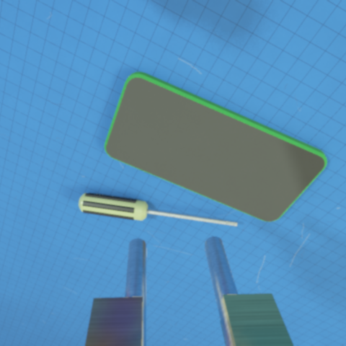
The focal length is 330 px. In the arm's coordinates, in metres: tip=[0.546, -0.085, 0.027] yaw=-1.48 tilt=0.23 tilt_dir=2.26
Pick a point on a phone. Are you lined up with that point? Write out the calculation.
Phone: pixel (210, 148)
Where the gripper would land: (193, 137)
Gap right in the image ≈ 0.013 m
Gap up in the image ≈ -0.009 m
Image right, in the arm's axes = (cos(yaw), sin(yaw)) = (cos(-1.48), sin(-1.48)) = (0.091, -0.996)
Image up, in the arm's axes = (-sin(yaw), cos(yaw)) = (0.996, 0.091)
Move = gap right · image right + gap up · image up = 0.013 · (0.091, -0.996) + (-0.009) · (0.996, 0.091) = (-0.008, -0.014) m
New position = tip + move = (0.546, -0.085) + (-0.008, -0.014) = (0.538, -0.099) m
Length of the move = √((-0.008)² + (-0.014)²) = 0.016 m
Lined up (within 0.02 m)? 0.016 < 0.02, so yes
